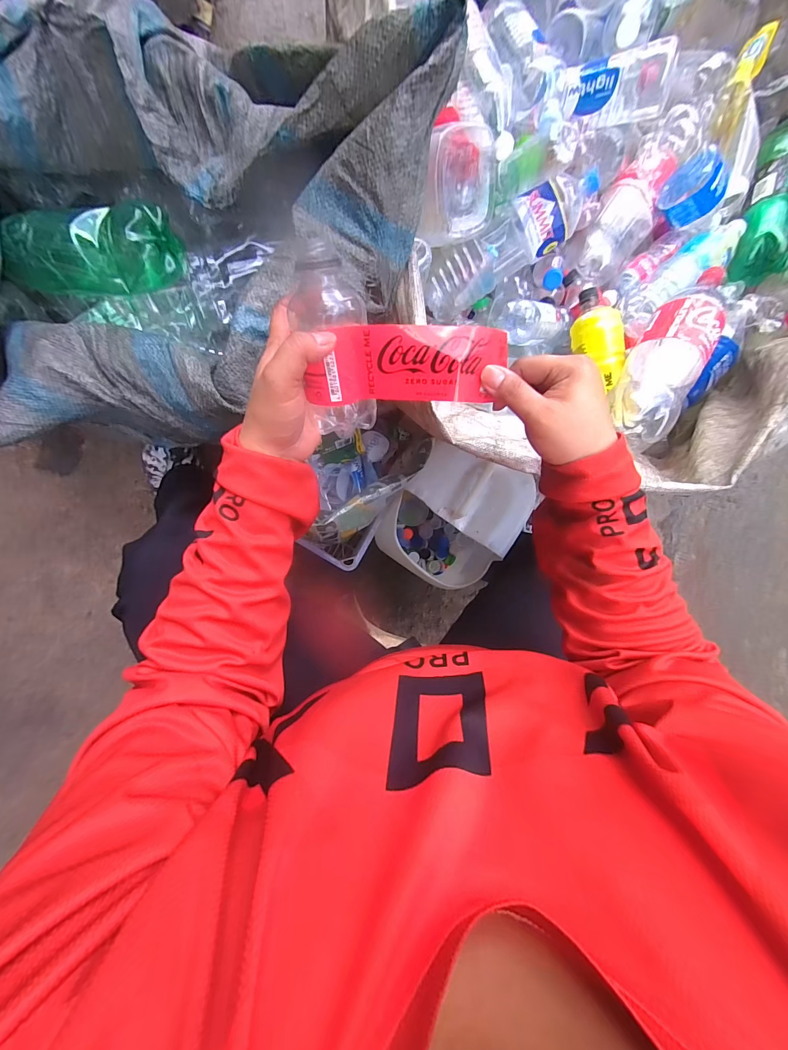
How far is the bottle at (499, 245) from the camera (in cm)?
64.3
